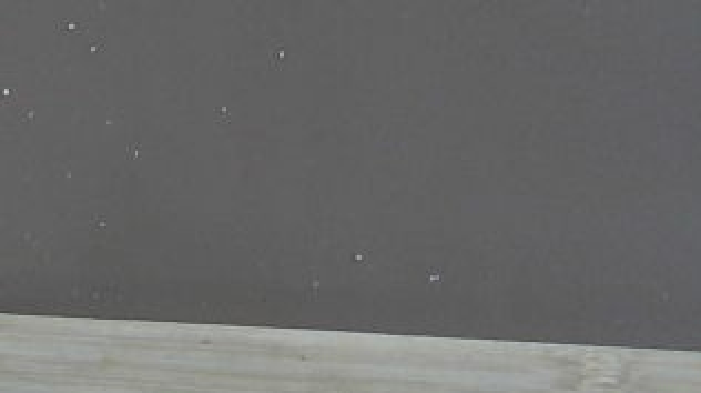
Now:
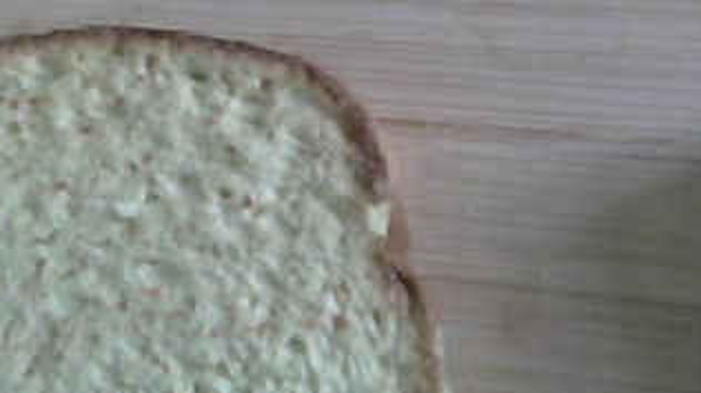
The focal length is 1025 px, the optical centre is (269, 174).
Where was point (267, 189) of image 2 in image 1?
out of view
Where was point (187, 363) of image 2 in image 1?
out of view
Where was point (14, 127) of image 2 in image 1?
out of view
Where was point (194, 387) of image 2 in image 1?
out of view
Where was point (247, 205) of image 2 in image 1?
out of view
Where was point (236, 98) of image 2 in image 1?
out of view
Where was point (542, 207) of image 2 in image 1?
out of view
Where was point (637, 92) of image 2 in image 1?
out of view
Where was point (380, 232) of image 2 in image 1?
out of view
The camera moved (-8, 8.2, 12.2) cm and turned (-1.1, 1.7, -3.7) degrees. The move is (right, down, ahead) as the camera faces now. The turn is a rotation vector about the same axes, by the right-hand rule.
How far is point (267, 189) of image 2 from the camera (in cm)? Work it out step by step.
In image 1: out of view, so can't triangulate
Estimated depth ≈ 15.9 cm
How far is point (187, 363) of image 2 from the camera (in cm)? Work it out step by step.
In image 1: out of view, so can't triangulate
Estimated depth ≈ 15.8 cm
